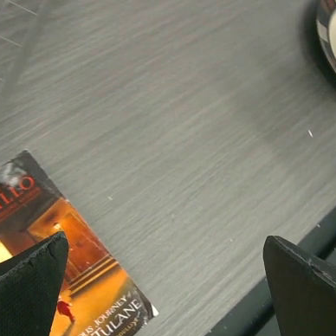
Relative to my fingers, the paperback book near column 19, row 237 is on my left.
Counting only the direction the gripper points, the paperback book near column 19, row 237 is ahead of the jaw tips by 3.3 inches.
